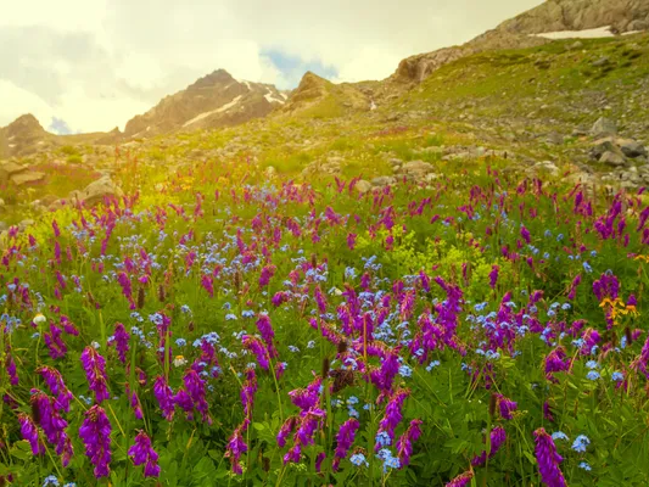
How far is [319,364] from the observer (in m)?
2.99

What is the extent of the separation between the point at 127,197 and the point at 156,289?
5.98 m

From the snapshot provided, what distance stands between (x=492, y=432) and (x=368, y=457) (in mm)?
635

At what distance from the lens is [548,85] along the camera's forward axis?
39.2 metres

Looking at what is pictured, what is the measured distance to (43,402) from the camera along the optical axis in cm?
175

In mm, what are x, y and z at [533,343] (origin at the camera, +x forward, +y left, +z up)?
(3219, -1554, -745)

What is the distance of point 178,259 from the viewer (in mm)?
5815

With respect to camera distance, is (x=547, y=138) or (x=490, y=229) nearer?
(x=490, y=229)

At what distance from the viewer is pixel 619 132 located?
20747 mm

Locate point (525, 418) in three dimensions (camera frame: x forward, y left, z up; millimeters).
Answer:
(2616, -1211, -1054)

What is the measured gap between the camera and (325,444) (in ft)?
7.73

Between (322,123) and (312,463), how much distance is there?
36685mm

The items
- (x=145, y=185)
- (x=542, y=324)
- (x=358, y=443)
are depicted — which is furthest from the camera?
(x=145, y=185)

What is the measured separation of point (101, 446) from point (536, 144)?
20.6 metres

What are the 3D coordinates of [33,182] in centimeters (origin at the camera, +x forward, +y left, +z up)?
(1278, 857, 181)

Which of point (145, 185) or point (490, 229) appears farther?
point (145, 185)

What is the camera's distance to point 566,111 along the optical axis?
94.4 feet

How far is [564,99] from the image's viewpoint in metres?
32.7

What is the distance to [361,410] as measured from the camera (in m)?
2.65

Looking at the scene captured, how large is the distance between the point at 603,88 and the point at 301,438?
40.1m

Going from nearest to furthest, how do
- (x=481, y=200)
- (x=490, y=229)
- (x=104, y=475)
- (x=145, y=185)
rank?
(x=104, y=475)
(x=490, y=229)
(x=481, y=200)
(x=145, y=185)

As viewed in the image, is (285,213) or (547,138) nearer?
(285,213)

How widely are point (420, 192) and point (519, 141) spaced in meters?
13.3
